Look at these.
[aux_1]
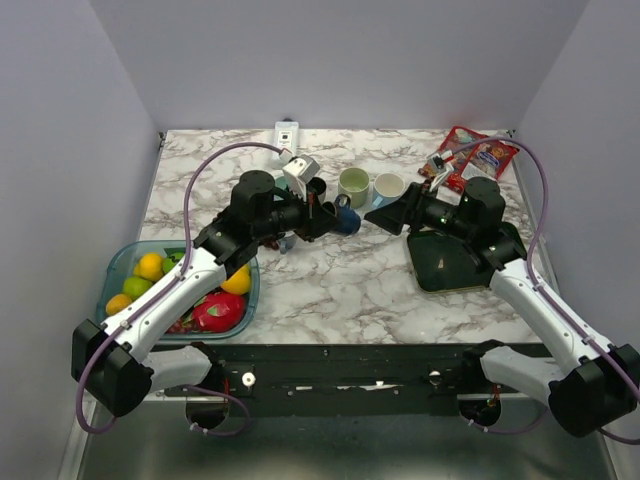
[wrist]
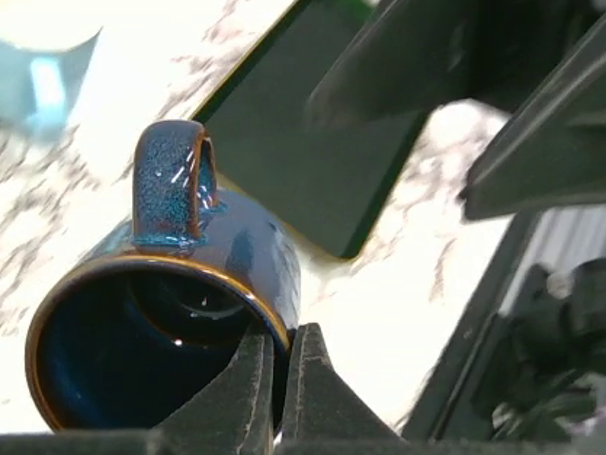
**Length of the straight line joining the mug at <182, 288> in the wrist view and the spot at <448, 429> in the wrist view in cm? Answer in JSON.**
{"answer_cm": 38.0}

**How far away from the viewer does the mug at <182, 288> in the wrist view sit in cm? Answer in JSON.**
{"answer_cm": 17.7}

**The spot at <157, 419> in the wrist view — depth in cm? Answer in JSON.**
{"answer_cm": 15.9}

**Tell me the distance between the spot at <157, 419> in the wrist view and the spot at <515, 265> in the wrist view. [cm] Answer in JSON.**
{"answer_cm": 52.0}

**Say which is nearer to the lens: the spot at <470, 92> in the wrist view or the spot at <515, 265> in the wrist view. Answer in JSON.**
{"answer": "spot at <470, 92> in the wrist view"}

